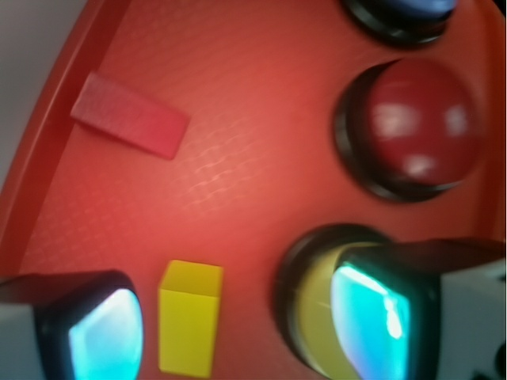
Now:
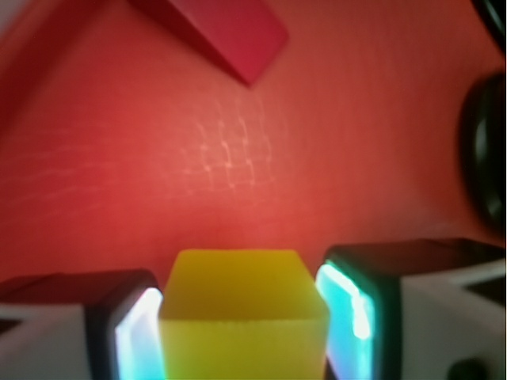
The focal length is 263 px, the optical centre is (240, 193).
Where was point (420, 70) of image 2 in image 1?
[290, 105]
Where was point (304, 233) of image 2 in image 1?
[233, 242]
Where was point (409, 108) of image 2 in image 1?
[287, 136]
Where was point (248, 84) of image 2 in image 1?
[171, 158]
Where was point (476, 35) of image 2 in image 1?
[339, 53]
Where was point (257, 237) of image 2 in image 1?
[203, 253]
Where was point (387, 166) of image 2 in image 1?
[280, 182]
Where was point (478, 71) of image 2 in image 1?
[344, 84]
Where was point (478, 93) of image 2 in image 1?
[340, 106]
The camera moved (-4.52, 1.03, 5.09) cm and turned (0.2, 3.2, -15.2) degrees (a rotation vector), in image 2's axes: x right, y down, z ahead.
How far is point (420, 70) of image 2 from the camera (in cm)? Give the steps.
Match in image 1: (290, 105)
Lens distortion: too large to triangulate
Depth by eye ≈ 10.9 cm
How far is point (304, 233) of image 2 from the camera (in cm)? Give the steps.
Match in image 1: (233, 242)
Lens distortion: small
Without the rotation = (233, 242) rotated by (-0.2, -3.2, 15.2) degrees = (206, 238)
Shift in x = 206 - 304 = -98 px
Pixels from centre = 206 - 240 = -34 px
Depth = (focal length × move right - pixels from centre × move ahead) / shift = (263 × (-4.52) - (-34) × 5.09) / (-98) = (-1188.76 - (-173.06)) / (-98) = -1015.7 / (-98) = 10.4 cm
